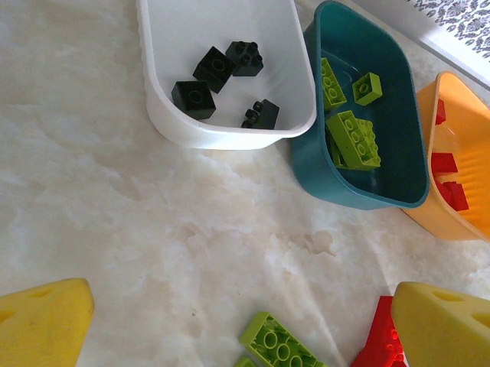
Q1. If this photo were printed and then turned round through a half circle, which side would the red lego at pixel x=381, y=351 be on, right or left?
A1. left

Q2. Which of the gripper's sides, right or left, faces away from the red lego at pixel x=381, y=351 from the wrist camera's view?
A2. left

